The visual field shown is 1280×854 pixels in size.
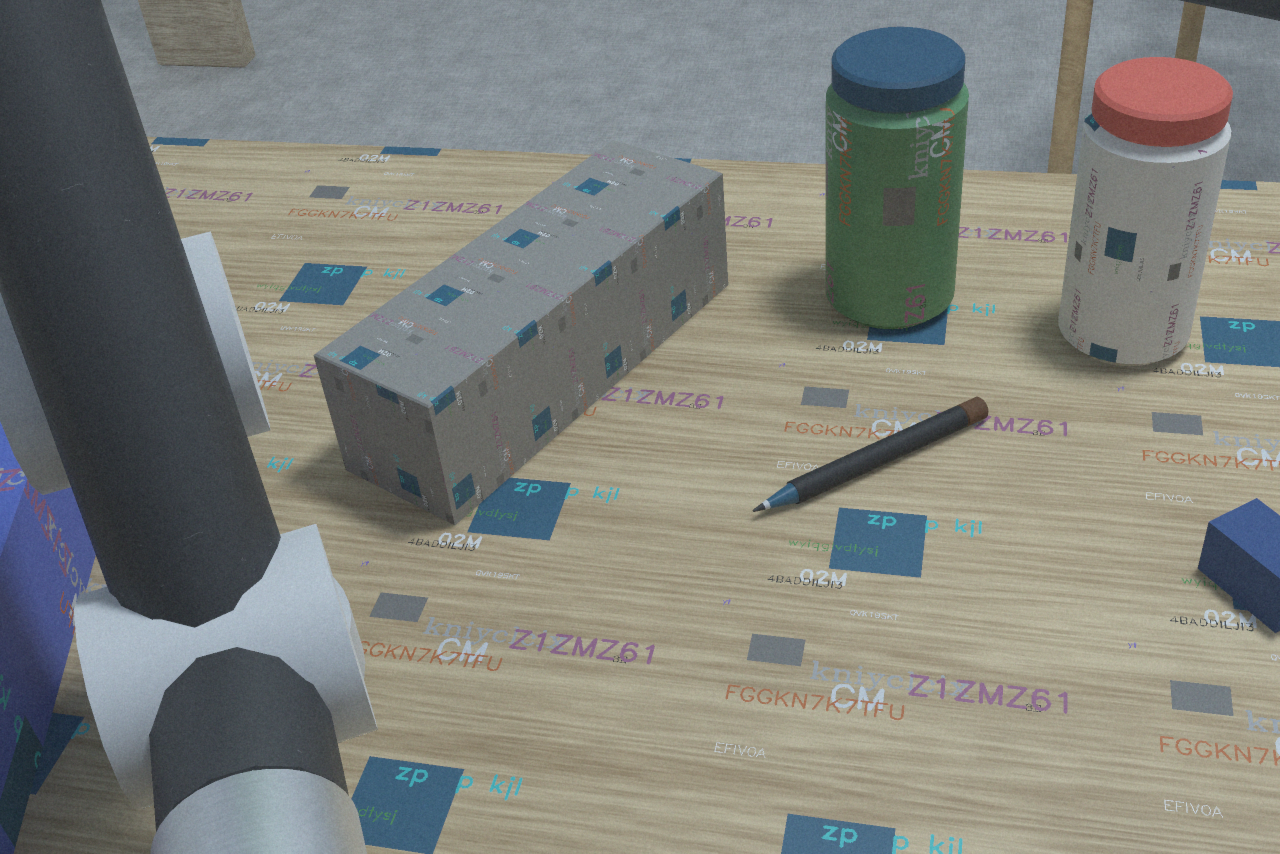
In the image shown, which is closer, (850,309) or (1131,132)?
(1131,132)

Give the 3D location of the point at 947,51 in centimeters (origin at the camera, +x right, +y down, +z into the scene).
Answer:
(13.8, -16.9, 65.2)

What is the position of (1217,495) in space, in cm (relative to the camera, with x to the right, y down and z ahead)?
(24.4, 2.9, 61.4)

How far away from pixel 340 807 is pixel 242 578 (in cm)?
7.9

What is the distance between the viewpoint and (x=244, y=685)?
0.41 metres

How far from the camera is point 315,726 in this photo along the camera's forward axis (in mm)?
406

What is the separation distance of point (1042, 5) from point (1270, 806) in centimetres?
221.6

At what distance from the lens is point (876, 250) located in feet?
2.25

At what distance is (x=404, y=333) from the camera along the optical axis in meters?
0.63

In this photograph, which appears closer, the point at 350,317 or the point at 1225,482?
the point at 1225,482

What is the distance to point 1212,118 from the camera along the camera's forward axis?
601mm

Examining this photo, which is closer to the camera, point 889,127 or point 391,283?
point 889,127

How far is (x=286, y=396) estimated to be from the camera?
71.9 cm

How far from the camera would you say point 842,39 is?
8.040 ft

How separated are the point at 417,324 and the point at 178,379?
22.9cm

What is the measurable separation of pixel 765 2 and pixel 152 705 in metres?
2.36

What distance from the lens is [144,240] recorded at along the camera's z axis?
1.339 ft
